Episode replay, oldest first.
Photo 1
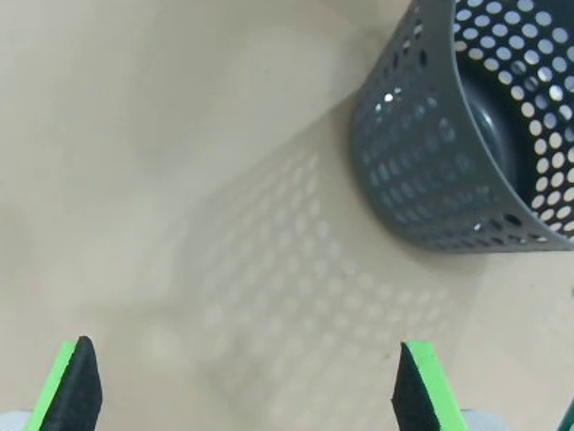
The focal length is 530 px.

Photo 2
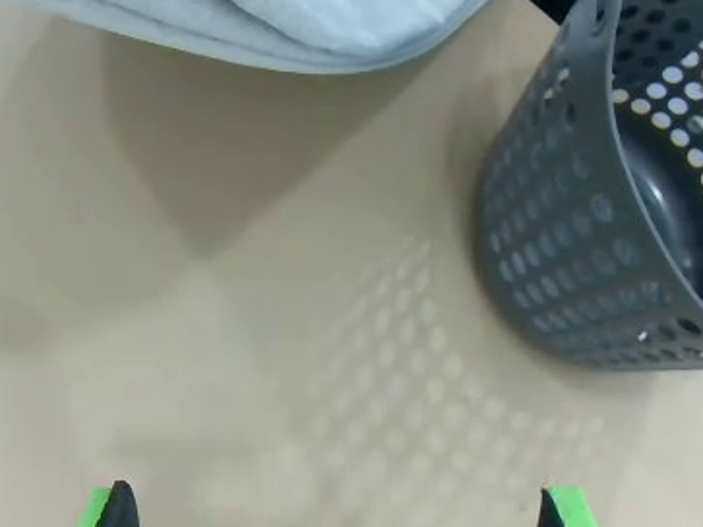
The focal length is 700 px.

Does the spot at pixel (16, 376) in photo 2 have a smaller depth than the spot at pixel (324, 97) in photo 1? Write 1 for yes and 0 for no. 1
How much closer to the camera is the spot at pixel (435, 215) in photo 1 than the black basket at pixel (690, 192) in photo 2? 9.4 cm
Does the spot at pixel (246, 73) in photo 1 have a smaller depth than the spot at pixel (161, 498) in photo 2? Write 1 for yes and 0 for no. 0
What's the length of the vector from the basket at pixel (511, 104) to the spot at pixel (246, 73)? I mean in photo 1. 25.8 cm
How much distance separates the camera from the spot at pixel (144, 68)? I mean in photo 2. 44.9 cm
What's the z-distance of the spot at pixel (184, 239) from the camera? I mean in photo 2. 42.3 cm
